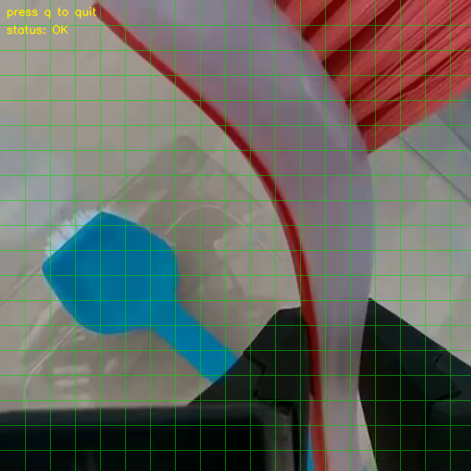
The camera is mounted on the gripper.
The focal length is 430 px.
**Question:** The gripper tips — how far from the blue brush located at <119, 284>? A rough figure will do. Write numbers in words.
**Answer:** three inches

